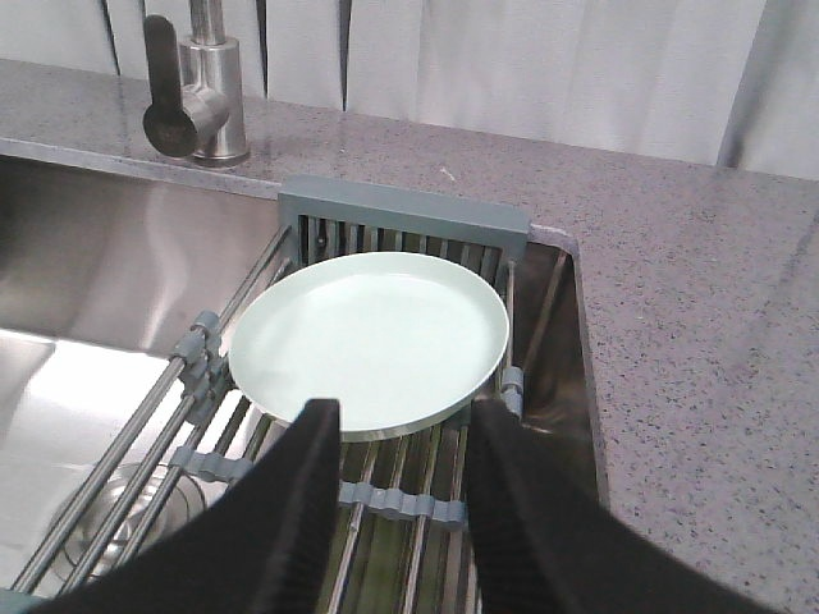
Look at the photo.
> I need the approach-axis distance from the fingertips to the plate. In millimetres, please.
298 millimetres
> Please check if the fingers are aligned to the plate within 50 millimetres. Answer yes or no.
no
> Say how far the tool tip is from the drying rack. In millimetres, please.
372 millimetres
